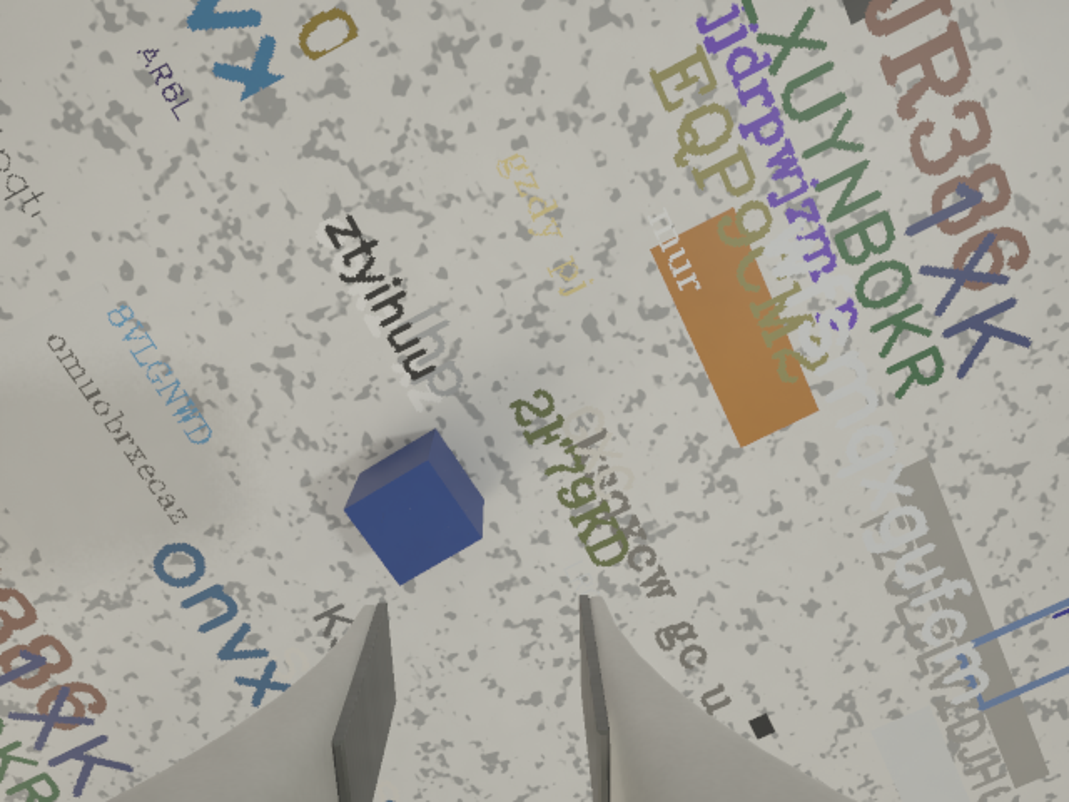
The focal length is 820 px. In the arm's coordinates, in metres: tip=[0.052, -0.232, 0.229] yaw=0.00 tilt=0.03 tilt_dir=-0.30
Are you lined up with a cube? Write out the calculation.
Cube: at (416, 507)
Going straight down, the gripper lands at: (494, 373)
Error right in the picture ≈ -0.026 m
Error up in the picture ≈ -0.034 m
Picture right, in the arm's axes = (cos(yaw), sin(yaw)) = (cos(0.00), sin(0.00)) = (1.000, 0.000)
Picture up, in the arm's axes = (-sin(yaw), cos(yaw)) = (0.000, 1.000)
Move = error right * picture right + error up * picture up = -0.026 * (1.000, 0.000) + (-0.034) * (0.000, 1.000) = (-0.026, -0.034) m
Target = tip + move = (0.052, -0.232) + (-0.026, -0.034) = (0.026, -0.266) m
Distance to move = sqrt((-0.026)^2 + (-0.034)^2) = 0.043 m
Lined up (within 0.02 m)? 0.043 >= 0.02, so no
